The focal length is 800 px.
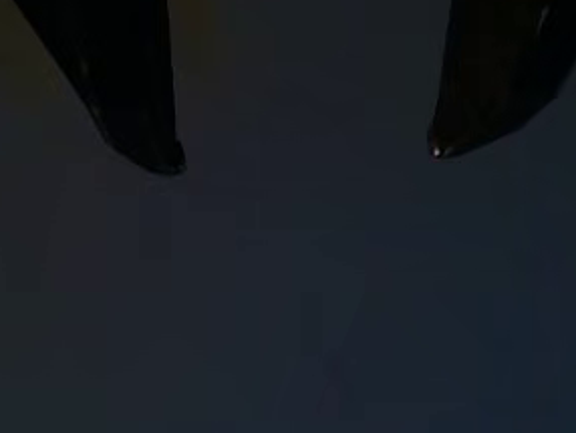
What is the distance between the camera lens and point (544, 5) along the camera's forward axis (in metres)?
0.079

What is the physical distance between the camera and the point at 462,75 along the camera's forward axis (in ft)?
0.324

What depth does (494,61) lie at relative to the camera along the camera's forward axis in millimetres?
90

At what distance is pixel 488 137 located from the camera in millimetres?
98

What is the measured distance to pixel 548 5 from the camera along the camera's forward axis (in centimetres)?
7.9

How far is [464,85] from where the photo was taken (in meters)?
0.098
